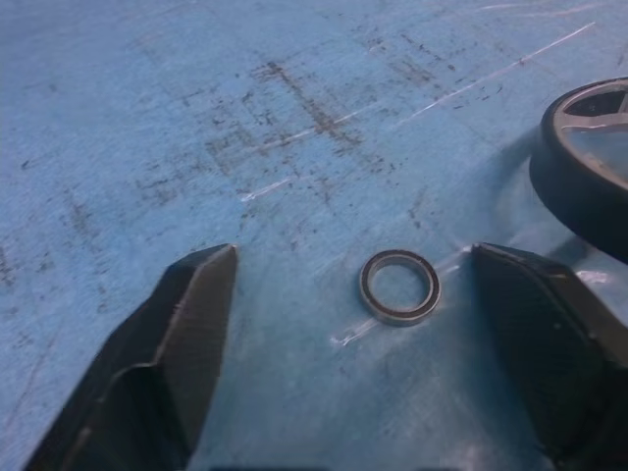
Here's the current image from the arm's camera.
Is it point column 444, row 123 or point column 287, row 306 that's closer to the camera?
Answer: point column 287, row 306
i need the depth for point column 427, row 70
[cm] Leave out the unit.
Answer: 15.1
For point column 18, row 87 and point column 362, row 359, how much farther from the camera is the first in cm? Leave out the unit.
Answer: 7.1
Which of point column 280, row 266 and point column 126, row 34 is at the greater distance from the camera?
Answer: point column 126, row 34
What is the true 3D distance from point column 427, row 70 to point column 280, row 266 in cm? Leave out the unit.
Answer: 10.1
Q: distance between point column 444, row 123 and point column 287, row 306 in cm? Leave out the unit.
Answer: 8.5
